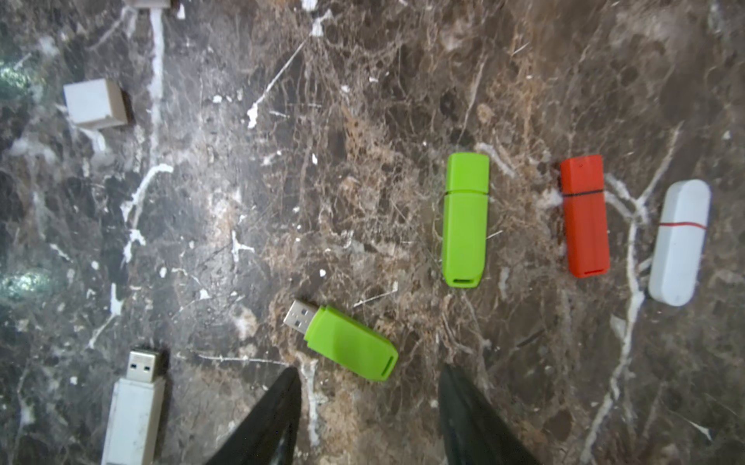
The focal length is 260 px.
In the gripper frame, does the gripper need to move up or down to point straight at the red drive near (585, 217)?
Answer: up
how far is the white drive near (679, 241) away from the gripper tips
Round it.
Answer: 0.16 m
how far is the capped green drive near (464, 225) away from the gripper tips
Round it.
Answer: 0.07 m
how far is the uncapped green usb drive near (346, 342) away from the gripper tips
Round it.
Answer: 0.03 m
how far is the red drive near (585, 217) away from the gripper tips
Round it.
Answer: 0.12 m
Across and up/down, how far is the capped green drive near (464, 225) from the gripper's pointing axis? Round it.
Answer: 0.04 m to the right / 0.04 m up
